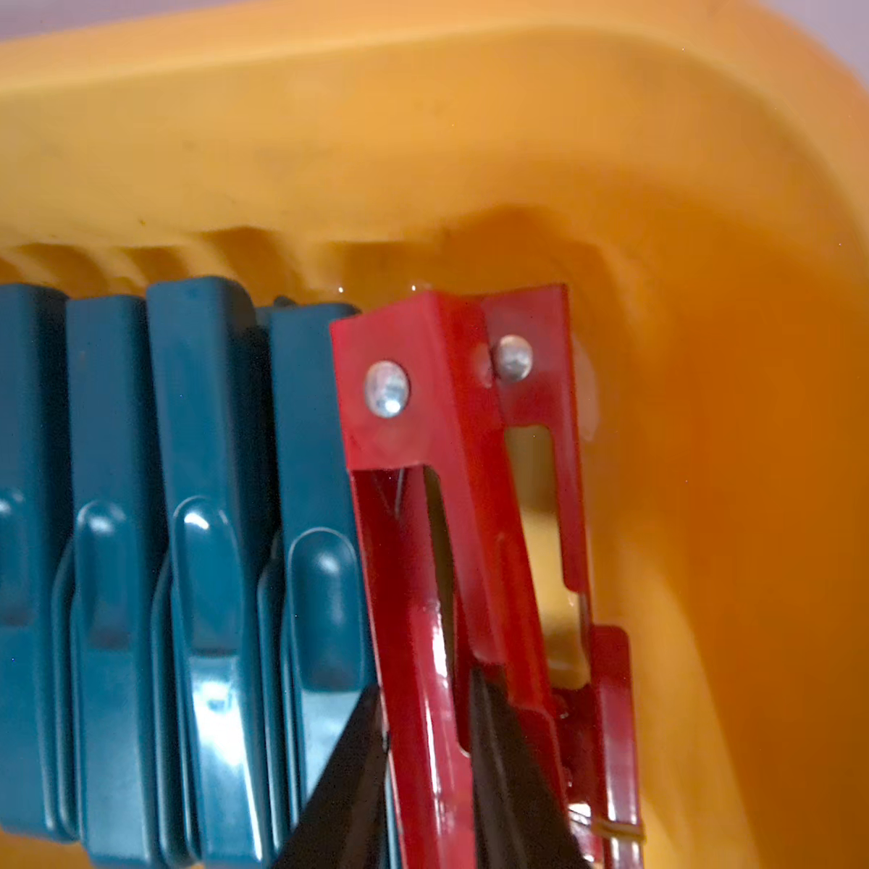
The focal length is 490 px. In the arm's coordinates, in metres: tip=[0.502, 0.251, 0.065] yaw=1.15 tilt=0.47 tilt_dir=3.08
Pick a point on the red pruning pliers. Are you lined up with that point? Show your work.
Red pruning pliers: at (418, 480)
Going straight down, the gripper lands at: (449, 695)
Gap right in the image ≈ -0.006 m
Gap up in the image ≈ 0.041 m
Image right, in the arm's axes = (cos(yaw), sin(yaw)) = (cos(1.15), sin(1.15)) = (0.408, 0.913)
Image up, in the arm's axes = (-sin(yaw), cos(yaw)) = (-0.913, 0.408)
Move = gap right * image right + gap up * image up = -0.006 * (0.408, 0.913) + 0.041 * (-0.913, 0.408) = (-0.040, 0.011) m
New position = tip + move = (0.502, 0.251) + (-0.040, 0.011) = (0.462, 0.262) m
Length of the move = sqrt((-0.040)^2 + 0.011^2) = 0.041 m
Lined up (within 0.02 m)? 0.041 >= 0.02, so no
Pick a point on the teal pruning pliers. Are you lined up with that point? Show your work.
Teal pruning pliers: at (316, 467)
Going straight down, the gripper lands at: (449, 695)
Gap right in the image ≈ -0.031 m
Gap up in the image ≈ 0.043 m
Image right, in the arm's axes = (cos(yaw), sin(yaw)) = (cos(1.15), sin(1.15)) = (0.408, 0.913)
Image up, in the arm's axes = (-sin(yaw), cos(yaw)) = (-0.913, 0.408)
Move = gap right * image right + gap up * image up = -0.031 * (0.408, 0.913) + 0.043 * (-0.913, 0.408) = (-0.052, -0.011) m
New position = tip + move = (0.502, 0.251) + (-0.052, -0.011) = (0.450, 0.240) m
Length of the move = sqrt((-0.052)^2 + (-0.011)^2) = 0.053 m
Lined up (within 0.02 m)? 0.053 >= 0.02, so no
